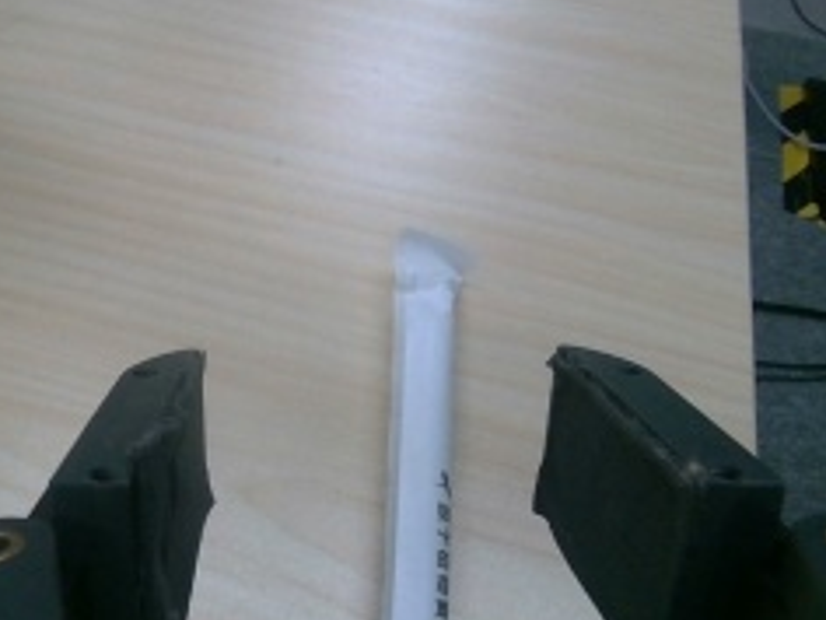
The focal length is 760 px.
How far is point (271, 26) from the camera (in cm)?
30.4
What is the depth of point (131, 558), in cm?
7.3
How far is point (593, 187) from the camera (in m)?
0.259
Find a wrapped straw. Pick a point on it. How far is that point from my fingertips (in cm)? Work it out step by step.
Where the fingertips would meet: pixel (366, 409), depth ≈ 11.2 cm
Wrapped straw: pixel (421, 492), depth ≈ 18.9 cm
Ahead = object depth - fingertip depth = 18.9 - 11.2 = 7.7 cm
Right of the fingertips ≈ 2.0 cm
Down from the fingertips ≈ 2.6 cm
Distance = √(ahead² + right² + down²) = √(7.7² + 2.0² + 2.6²) = 8.4 cm
